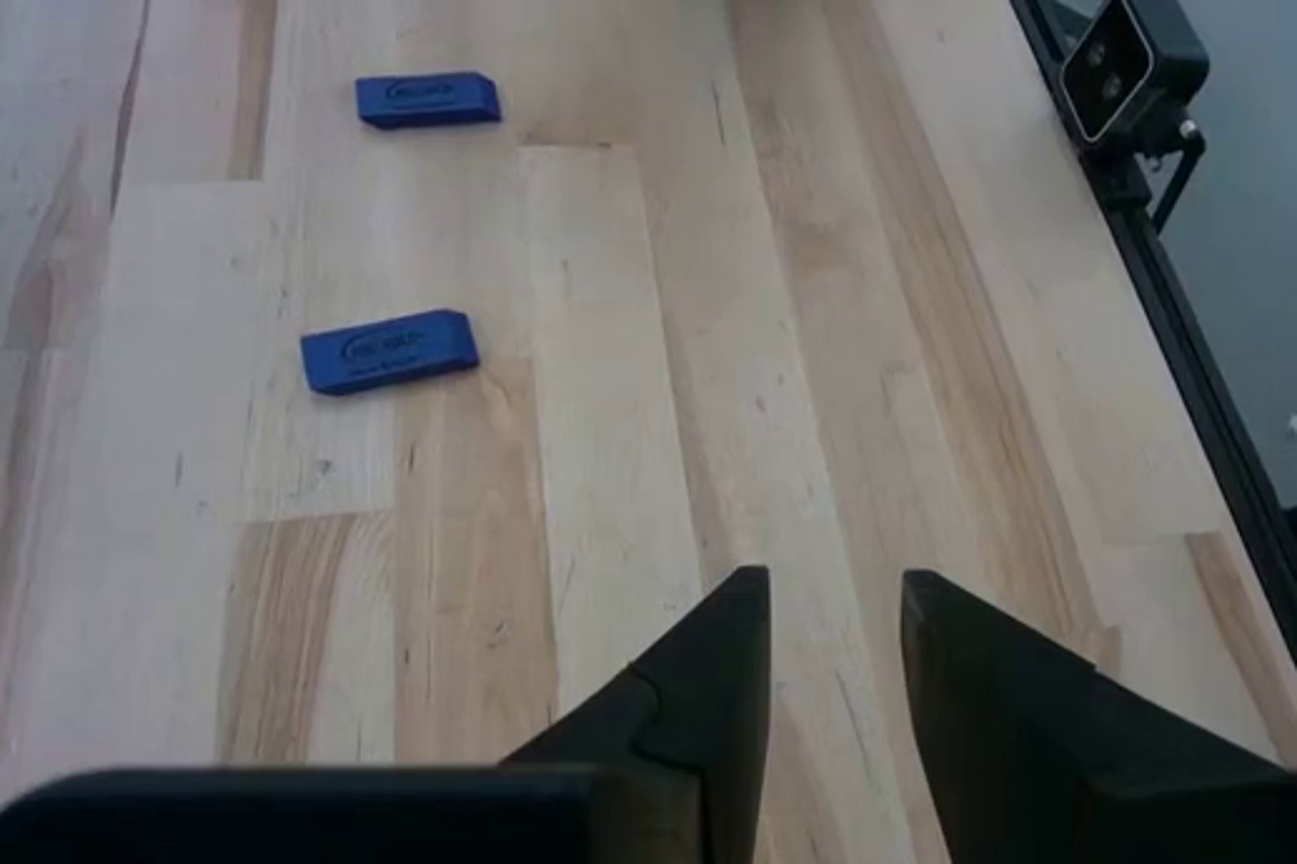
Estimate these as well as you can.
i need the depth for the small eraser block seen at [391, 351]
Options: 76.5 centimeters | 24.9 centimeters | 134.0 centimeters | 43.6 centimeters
24.9 centimeters
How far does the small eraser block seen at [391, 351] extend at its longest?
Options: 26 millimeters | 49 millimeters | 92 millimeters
49 millimeters
